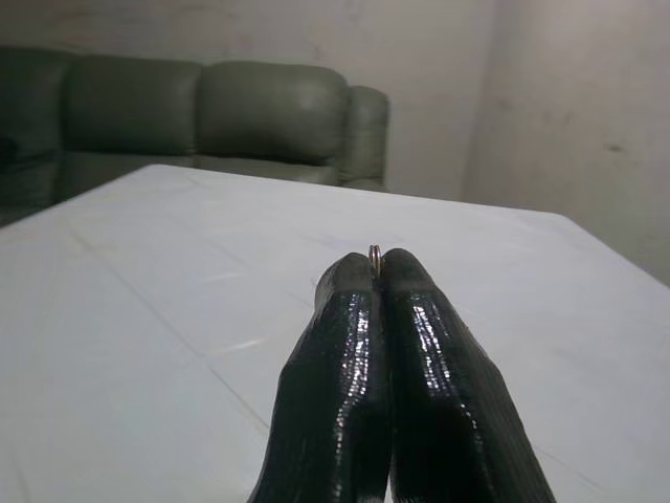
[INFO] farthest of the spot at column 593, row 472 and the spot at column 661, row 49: The spot at column 661, row 49
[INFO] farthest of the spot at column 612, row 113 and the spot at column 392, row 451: The spot at column 612, row 113
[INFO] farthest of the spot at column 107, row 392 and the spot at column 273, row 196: The spot at column 273, row 196
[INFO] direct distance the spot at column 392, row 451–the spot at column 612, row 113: 39.1 inches
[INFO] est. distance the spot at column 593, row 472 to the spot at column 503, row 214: 23.7 inches
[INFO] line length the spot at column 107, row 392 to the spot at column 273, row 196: 22.7 inches
